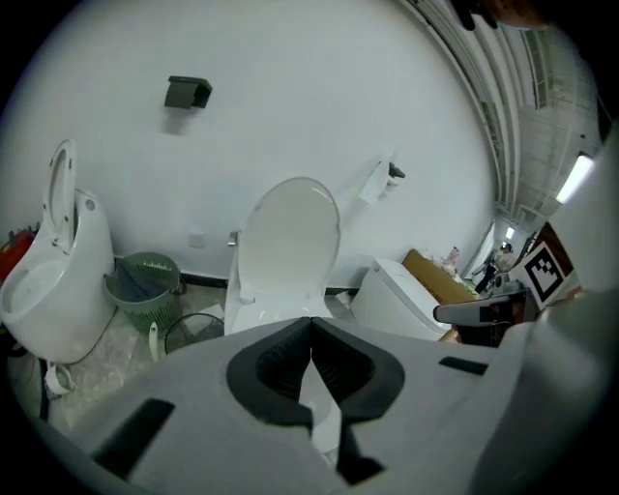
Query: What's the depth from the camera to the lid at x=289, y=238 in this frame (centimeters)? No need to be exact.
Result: 49cm.
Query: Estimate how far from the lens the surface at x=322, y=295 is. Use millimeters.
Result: 607mm.
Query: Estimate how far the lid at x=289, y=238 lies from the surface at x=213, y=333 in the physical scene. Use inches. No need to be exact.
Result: 28in.
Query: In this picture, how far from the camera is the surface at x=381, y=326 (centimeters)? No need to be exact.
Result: 90cm.
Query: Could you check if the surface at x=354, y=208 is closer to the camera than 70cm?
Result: No.
